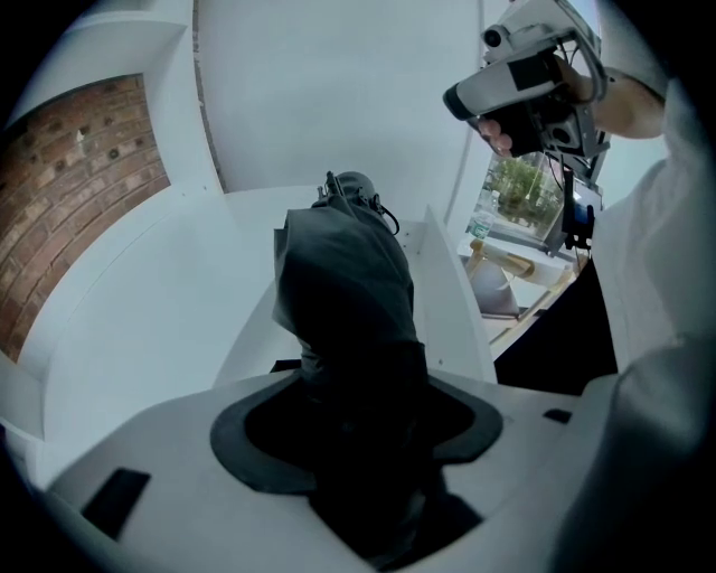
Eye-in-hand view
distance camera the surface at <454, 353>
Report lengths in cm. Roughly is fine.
Roughly 15 cm from the viewpoint.

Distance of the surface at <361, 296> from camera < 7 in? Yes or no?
yes

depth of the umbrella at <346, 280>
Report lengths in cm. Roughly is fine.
About 7 cm.

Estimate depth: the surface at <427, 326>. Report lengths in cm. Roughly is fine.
About 24 cm.

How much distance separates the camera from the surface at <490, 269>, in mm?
The camera is 533 mm from the surface at <490, 269>.

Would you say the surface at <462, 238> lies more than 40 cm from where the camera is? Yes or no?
yes

